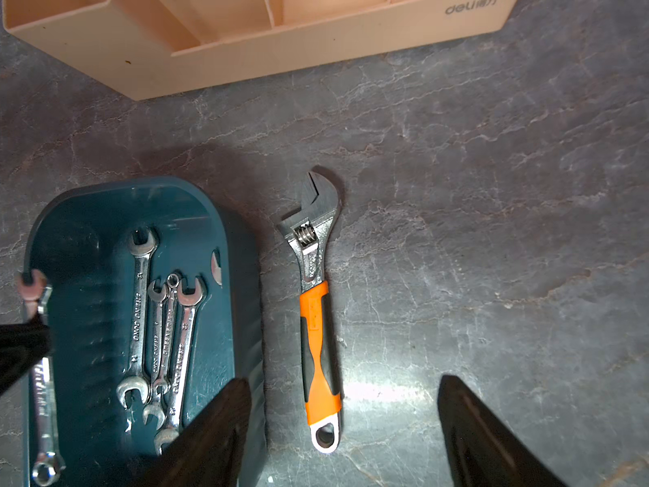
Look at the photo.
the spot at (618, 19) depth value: 18.1 cm
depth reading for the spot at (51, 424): 21.4 cm
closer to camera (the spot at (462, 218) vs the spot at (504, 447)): The spot at (504, 447)
